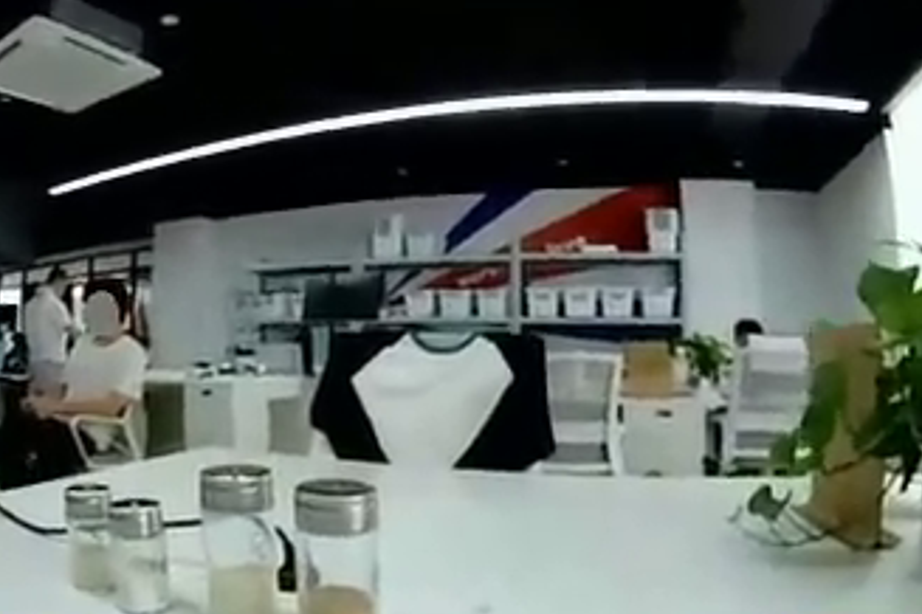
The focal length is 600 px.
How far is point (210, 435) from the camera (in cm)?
348.7
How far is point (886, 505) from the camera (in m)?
0.648
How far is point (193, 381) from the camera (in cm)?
354.9
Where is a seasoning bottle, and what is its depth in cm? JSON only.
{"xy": [336, 511], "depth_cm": 35.7}
